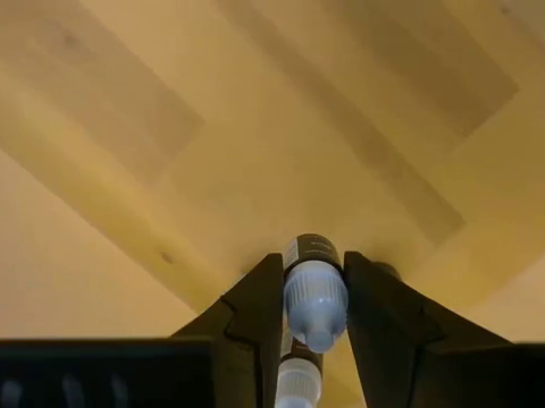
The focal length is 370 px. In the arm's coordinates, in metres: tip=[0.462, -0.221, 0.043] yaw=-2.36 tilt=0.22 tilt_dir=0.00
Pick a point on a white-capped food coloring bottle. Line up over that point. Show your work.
White-capped food coloring bottle: at (313, 297)
Going straight down, the gripper lands at: (317, 271)
Error right in the image ≈ 0.001 m
Error up in the image ≈ 0.001 m
Image right, in the arm's axes = (cos(yaw), sin(yaw)) = (cos(-2.36), sin(-2.36)) = (-0.710, -0.704)
Image up, in the arm's axes = (-sin(yaw), cos(yaw)) = (0.704, -0.710)
Move = error right × image right + error up × image up = 0.001 × (-0.710, -0.704) + 0.001 × (0.704, -0.710) = (0.000, -0.001) m
New position = tip + move = (0.462, -0.221) + (0.000, -0.001) = (0.462, -0.222) m
Length of the move = √(0.000² + (-0.001)²) = 0.001 m
Lined up already (within 0.02 m)? 0.001 < 0.02, so yes
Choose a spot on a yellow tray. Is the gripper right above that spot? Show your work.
Yellow tray: at (257, 147)
Going straight down, the gripper lands at: (317, 271)
Error right in the image ≈ -0.026 m
Error up in the image ≈ 0.035 m
Image right, in the arm's axes = (cos(yaw), sin(yaw)) = (cos(-2.36), sin(-2.36)) = (-0.710, -0.704)
Image up, in the arm's axes = (-sin(yaw), cos(yaw)) = (0.704, -0.710)
Move = error right × image right + error up × image up = -0.026 × (-0.710, -0.704) + 0.035 × (0.704, -0.710) = (0.043, -0.007) m
New position = tip + move = (0.462, -0.221) + (0.043, -0.007) = (0.505, -0.228) m
Length of the move = √(0.043² + (-0.007)²) = 0.044 m
Lined up (within 0.02 m)? 0.044 ≥ 0.02, so no
